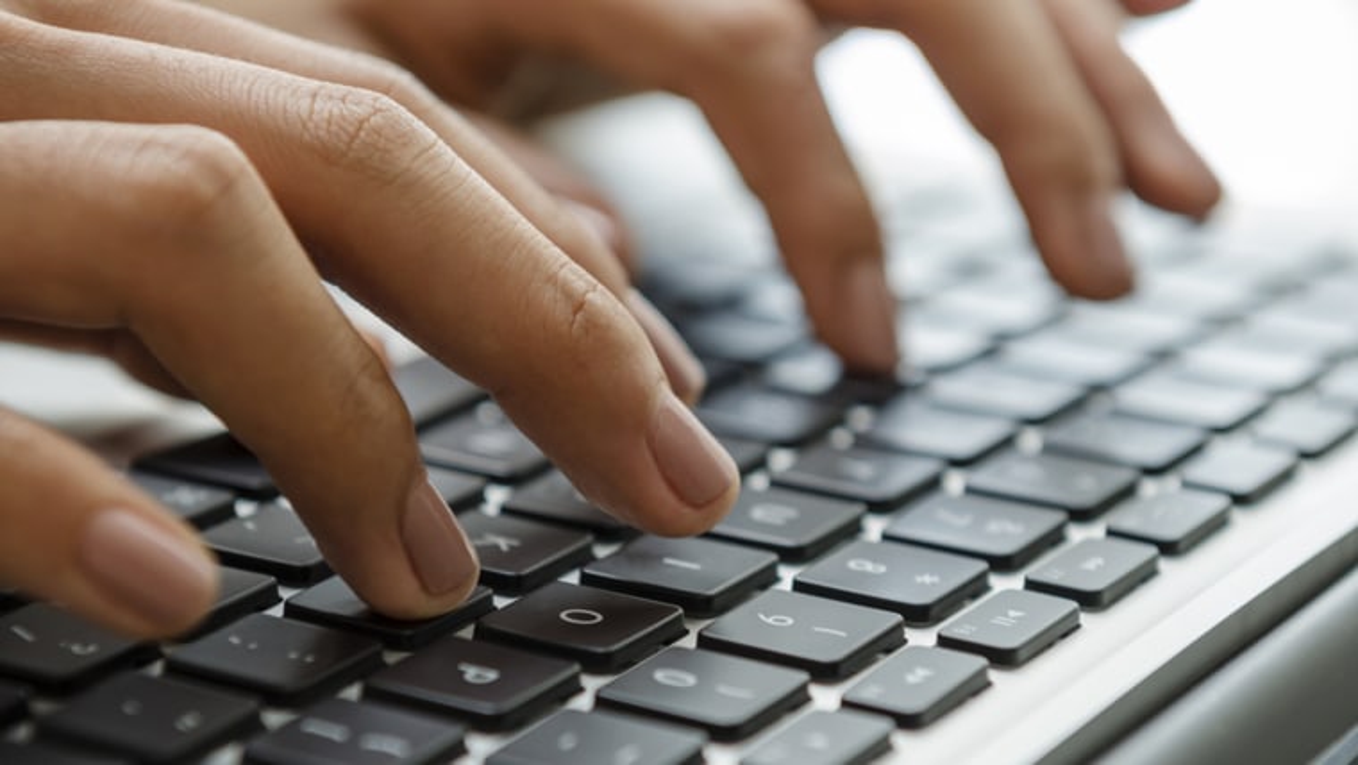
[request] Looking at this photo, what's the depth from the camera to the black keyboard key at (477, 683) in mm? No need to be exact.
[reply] The depth is 241 mm.
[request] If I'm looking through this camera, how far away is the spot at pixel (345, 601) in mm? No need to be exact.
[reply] The camera is 261 mm from the spot at pixel (345, 601).
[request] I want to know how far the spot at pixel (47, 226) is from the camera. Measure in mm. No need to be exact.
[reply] It's about 250 mm away.
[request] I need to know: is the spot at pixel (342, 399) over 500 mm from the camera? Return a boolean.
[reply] False
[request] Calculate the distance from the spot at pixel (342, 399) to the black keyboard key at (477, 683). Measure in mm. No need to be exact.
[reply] Looks like 33 mm.
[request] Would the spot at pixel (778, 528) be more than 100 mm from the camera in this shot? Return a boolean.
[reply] True
